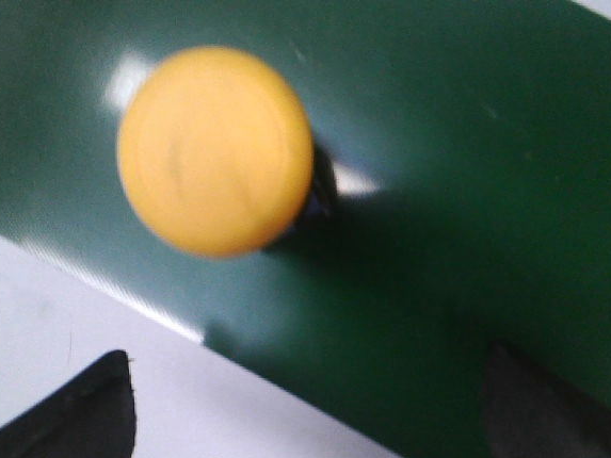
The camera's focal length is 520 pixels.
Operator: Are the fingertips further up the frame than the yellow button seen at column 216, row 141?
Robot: No.
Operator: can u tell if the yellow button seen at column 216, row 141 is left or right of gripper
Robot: From what I can see, left.
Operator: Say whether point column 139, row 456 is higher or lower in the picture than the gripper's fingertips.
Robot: Point column 139, row 456 is lower in the picture.
